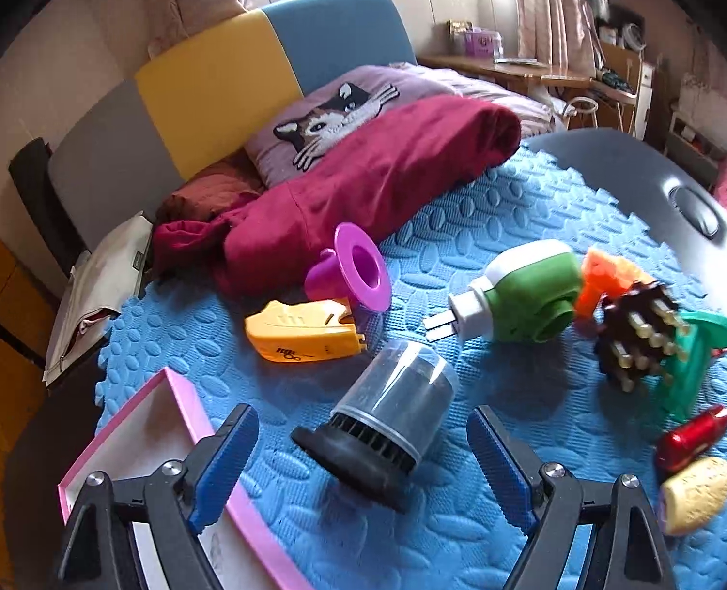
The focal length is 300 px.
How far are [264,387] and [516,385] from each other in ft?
0.483

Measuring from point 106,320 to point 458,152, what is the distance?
1.607ft

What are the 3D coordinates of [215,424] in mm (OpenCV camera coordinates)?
(-95, 81, 159)

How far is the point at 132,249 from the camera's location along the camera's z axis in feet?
1.430

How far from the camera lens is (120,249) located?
0.417 meters

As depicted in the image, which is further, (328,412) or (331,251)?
(331,251)

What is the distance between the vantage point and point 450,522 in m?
0.105

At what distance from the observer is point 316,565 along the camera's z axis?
100 mm

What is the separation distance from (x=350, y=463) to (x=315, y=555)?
75 millimetres

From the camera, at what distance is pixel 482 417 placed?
9.9 centimetres

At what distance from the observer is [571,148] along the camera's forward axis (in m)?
0.317

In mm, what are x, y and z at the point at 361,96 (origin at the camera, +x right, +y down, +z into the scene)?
(-3, -410, 512)

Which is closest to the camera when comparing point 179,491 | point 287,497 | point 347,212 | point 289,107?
point 179,491

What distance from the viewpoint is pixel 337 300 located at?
0.562 feet

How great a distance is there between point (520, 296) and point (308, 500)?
0.145 m

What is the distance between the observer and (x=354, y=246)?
0.581 ft

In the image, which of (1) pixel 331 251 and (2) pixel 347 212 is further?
(2) pixel 347 212

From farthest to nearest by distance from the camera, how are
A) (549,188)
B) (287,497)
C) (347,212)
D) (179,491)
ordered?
(549,188) → (347,212) → (287,497) → (179,491)

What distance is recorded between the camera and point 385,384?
0.112 meters

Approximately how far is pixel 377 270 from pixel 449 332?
0.212ft

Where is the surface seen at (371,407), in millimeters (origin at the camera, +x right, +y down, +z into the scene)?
(3, 42, 105)

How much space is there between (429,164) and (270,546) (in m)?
0.268

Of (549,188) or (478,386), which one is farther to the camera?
(549,188)
